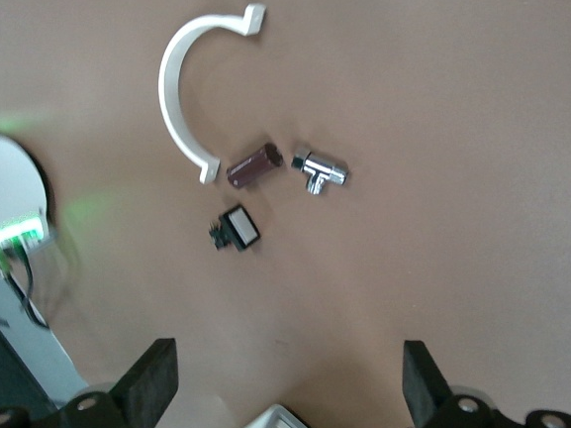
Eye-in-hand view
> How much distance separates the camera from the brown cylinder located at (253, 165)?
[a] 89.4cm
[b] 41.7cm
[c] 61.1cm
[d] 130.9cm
b
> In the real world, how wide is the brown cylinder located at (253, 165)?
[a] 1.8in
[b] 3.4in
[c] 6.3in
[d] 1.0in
d
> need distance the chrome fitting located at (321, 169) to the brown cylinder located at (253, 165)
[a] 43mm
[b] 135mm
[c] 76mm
c
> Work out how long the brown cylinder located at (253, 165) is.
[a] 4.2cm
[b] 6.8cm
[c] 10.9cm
b
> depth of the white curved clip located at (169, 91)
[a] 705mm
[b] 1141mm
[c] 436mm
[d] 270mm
c
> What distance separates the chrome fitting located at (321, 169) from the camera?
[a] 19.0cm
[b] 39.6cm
b
